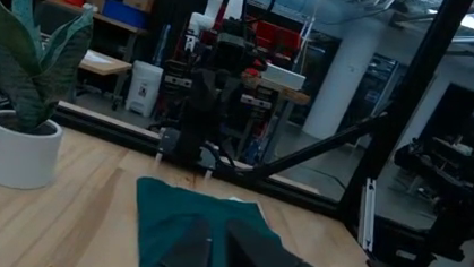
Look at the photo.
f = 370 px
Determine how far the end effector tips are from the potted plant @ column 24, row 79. roughly 15.3 in
